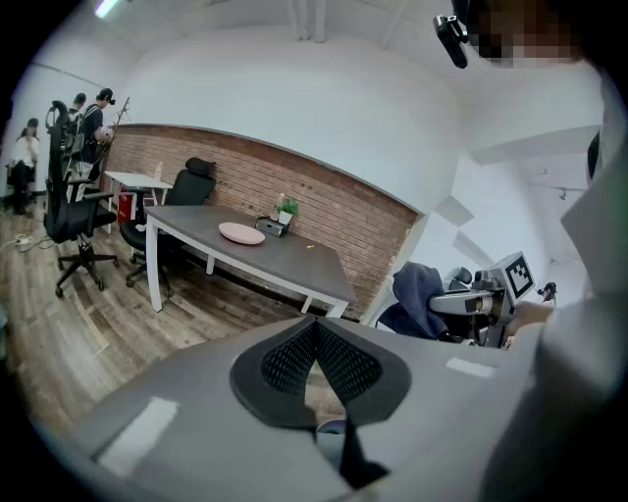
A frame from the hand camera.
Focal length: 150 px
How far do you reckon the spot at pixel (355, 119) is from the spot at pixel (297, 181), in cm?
75.1 cm or so.

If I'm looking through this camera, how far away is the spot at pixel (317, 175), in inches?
I'd estimate 49.6 in.

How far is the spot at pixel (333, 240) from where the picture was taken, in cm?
Roughly 139.8 cm.

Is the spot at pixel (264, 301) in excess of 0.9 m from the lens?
Yep

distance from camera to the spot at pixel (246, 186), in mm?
It's about 1279 mm away.

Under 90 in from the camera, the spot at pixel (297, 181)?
Yep

